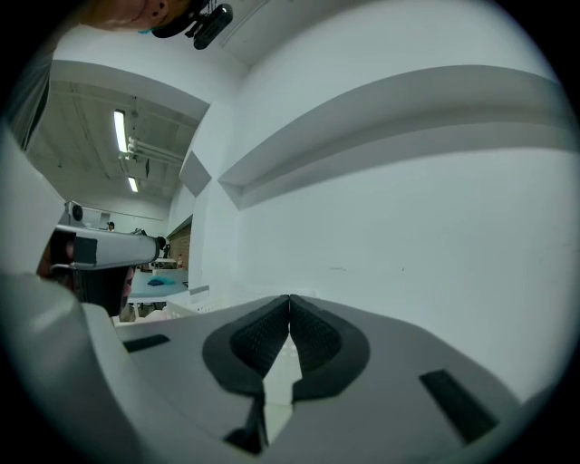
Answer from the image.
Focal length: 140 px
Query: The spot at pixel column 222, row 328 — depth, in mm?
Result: 61mm
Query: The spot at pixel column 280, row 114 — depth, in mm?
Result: 391mm
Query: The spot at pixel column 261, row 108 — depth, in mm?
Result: 494mm
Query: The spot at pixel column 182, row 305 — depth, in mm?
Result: 276mm
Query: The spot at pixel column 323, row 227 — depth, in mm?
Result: 427mm
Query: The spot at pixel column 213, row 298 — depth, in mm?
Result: 385mm
